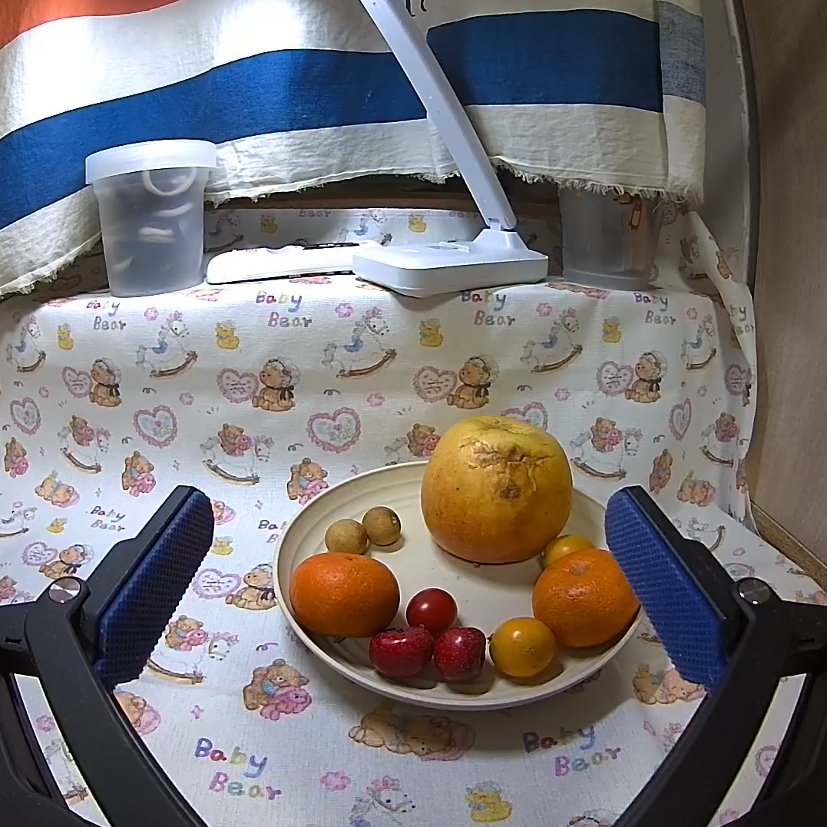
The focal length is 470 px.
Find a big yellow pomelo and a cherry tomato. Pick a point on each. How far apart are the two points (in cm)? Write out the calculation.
Big yellow pomelo: pixel (497, 480), depth: about 22.4 cm
Cherry tomato: pixel (430, 608), depth: about 18.9 cm
Difference in the image plane: about 6.2 cm
Depth difference = 22.4 - 18.9 = 3.5 cm
Total distance = sqrt(difference in the image plane^2 + depth difference^2) = sqrt(6.2^2 + 3.5^2) = 7.1 cm
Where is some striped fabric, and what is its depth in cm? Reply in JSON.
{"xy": [566, 71], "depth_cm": 24.0}
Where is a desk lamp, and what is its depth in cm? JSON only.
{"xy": [494, 258], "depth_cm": 30.8}
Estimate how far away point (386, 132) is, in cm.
37.1
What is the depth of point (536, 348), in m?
0.312
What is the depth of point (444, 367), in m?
0.309
